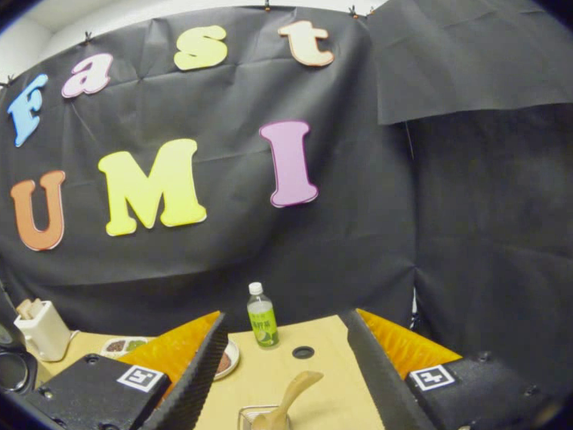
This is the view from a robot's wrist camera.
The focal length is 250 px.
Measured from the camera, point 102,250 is 65.1 cm away.
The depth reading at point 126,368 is 5.9 cm.
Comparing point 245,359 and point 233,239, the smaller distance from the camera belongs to point 245,359.
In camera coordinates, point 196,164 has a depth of 74.6 cm.
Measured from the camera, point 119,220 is 67.6 cm away.
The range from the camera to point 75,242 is 61.0 cm.
